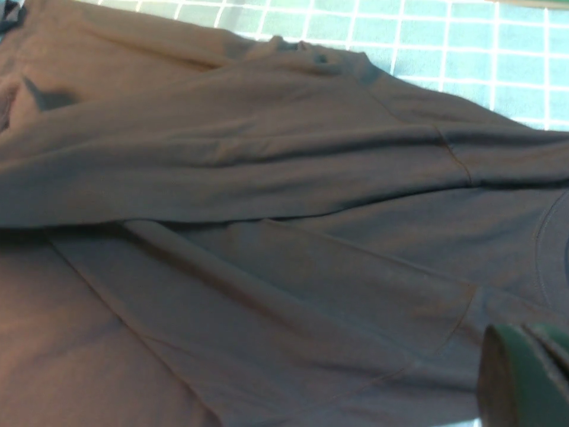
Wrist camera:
Prompt: For the surface at <81, 73> and the shirt at pixel <266, 249>, whose distance to the camera is larger?
Response: The surface at <81, 73> is the more distant one.

Prompt: For the surface at <433, 396> and the surface at <361, 197>, whose distance to the camera is larger?
Response: The surface at <361, 197> is the more distant one.

Prompt: For the surface at <294, 398> and the surface at <384, 163>, whose distance to the camera is larger?
Response: The surface at <384, 163> is the more distant one.

Prompt: For the surface at <140, 131> and the surface at <495, 224>, whose distance to the camera is larger?
Response: The surface at <140, 131> is the more distant one.

Prompt: How far are the surface at <384, 163> and the shirt at pixel <266, 249> from each other (inches)?
Response: It comes to 5.2 inches.

